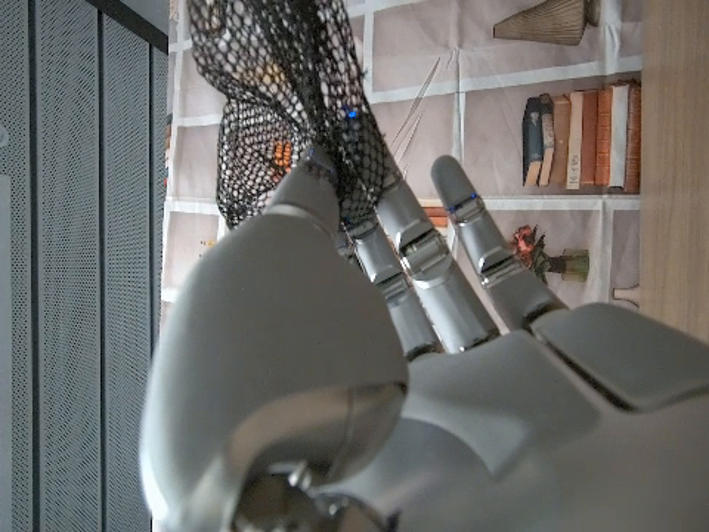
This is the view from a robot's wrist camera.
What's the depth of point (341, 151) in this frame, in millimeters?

About 118 millimeters

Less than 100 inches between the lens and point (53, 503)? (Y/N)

Y

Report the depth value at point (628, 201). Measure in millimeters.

About 426 millimeters

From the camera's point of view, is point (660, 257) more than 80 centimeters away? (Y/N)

N

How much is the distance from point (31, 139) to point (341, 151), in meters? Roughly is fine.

About 1.43 meters

